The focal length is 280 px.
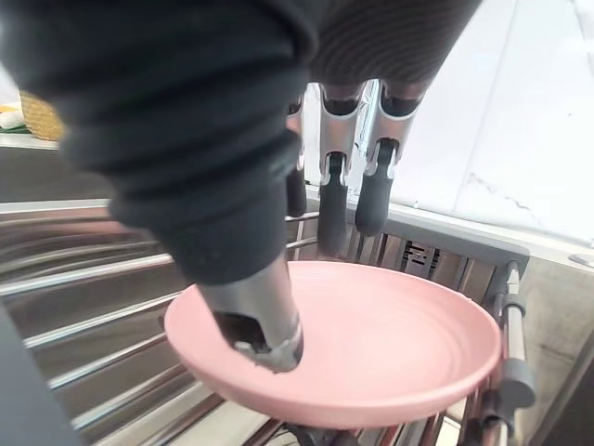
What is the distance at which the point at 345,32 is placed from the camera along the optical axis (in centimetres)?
6.4

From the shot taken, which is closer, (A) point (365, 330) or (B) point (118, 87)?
(B) point (118, 87)

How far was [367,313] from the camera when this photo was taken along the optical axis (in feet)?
0.719

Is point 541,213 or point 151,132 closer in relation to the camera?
point 151,132

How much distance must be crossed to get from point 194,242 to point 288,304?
2.9cm

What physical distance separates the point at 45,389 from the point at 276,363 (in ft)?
0.278

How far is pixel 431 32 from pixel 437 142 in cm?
42.9

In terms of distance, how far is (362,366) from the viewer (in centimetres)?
17.2

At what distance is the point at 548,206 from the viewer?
365mm

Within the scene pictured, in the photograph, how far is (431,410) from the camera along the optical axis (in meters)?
0.095

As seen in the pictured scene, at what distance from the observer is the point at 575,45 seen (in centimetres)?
32.9

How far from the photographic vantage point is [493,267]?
269 millimetres

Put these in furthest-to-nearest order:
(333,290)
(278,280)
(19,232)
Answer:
(333,290) > (19,232) > (278,280)

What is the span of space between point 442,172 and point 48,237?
47.5cm

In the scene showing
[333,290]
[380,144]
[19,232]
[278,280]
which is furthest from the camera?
[333,290]

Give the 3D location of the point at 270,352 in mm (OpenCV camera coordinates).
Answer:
(-5, 29, 70)

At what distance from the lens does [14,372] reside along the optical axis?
0.295ft

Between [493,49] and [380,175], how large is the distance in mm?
402

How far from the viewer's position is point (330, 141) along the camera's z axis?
13.0 cm

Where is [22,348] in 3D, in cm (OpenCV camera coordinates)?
(-9.7, 4.2, 10.0)

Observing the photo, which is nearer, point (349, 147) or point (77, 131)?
point (77, 131)

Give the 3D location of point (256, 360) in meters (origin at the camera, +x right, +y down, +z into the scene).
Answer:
(-0.008, 0.032, 0.072)

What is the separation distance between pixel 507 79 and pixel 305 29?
469 millimetres
